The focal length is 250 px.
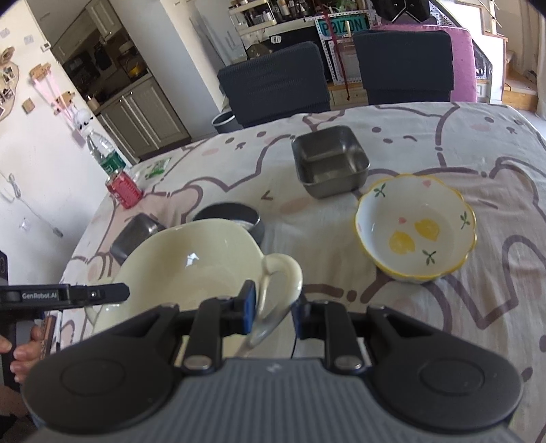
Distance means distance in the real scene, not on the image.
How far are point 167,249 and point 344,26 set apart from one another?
6.323 ft

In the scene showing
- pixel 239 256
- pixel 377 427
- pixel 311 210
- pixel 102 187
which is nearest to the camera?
pixel 377 427

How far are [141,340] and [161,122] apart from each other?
2709 mm

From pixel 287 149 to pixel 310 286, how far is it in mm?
298

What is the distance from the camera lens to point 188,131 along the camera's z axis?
2.29 m

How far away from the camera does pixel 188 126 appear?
2.24 meters

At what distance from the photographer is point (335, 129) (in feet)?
1.34

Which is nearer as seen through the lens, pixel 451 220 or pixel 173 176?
pixel 451 220

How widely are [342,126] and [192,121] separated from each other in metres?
2.18

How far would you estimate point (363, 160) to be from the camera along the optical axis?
35.0cm

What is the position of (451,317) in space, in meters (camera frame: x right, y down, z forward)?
(0.193, 0.093, 0.212)

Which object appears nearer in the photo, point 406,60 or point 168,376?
point 168,376

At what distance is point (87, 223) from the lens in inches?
38.62

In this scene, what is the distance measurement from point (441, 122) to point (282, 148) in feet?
1.11

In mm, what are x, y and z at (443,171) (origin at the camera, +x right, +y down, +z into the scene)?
(270, -95, 328)

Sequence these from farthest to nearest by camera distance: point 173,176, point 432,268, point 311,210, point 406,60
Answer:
point 406,60
point 173,176
point 311,210
point 432,268

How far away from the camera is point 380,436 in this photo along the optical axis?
3.2 centimetres

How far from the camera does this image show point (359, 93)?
173.8 cm

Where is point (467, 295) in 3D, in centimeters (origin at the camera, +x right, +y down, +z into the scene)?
(21.8, 7.2, 21.7)

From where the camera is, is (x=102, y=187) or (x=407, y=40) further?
(x=102, y=187)

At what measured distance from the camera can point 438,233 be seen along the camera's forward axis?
26.8cm

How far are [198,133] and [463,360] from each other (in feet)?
8.53

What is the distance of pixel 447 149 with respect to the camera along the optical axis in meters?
0.35
